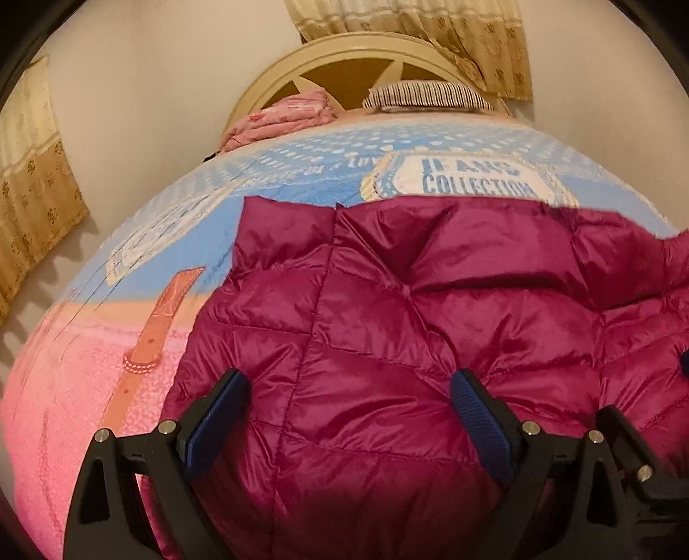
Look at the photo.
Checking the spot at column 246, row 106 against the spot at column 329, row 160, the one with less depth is the spot at column 329, row 160.
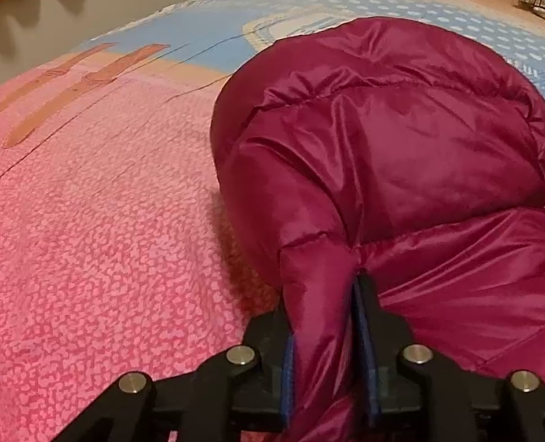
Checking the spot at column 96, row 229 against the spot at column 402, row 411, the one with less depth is the spot at column 402, row 411.
